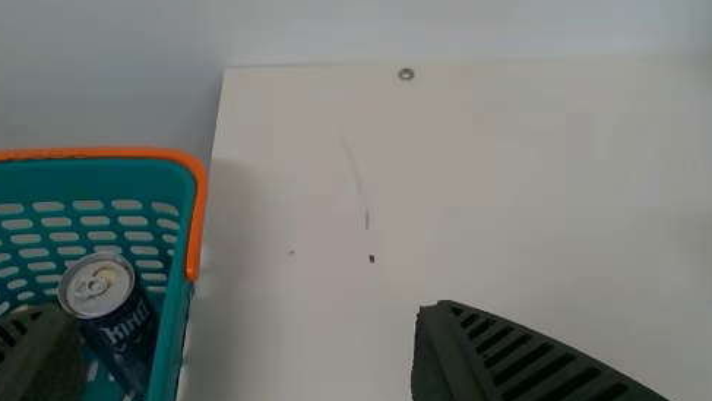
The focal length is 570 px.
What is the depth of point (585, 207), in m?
0.43
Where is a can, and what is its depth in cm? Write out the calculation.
Pixel: (101, 290)
Opposite edges: (88, 344), (151, 301)
Span in pixels = √((151 - 88)² + (344 - 301)²) = 76 px
Actual span ≈ 5.4 cm
Distance from the camera = focal length · actual span / span in pixels = 570 · 5.4 / 76 = 40.5 cm
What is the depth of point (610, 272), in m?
0.40
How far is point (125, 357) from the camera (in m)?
0.43
